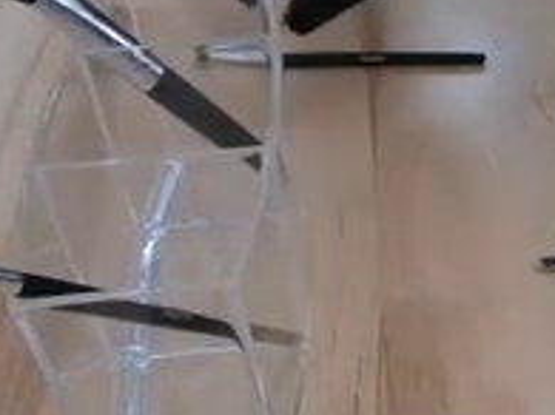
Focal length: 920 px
the spot at x=192, y=92 z distance from camera:
0.35 meters
the spot at x=1, y=157 vs the spot at x=49, y=316 nearer:
the spot at x=49, y=316
far object the spot at x=132, y=331 vs the spot at x=428, y=410:
the spot at x=132, y=331
the spot at x=49, y=149 camera depth:
0.44 meters
camera depth of the spot at x=485, y=322:
0.31 meters
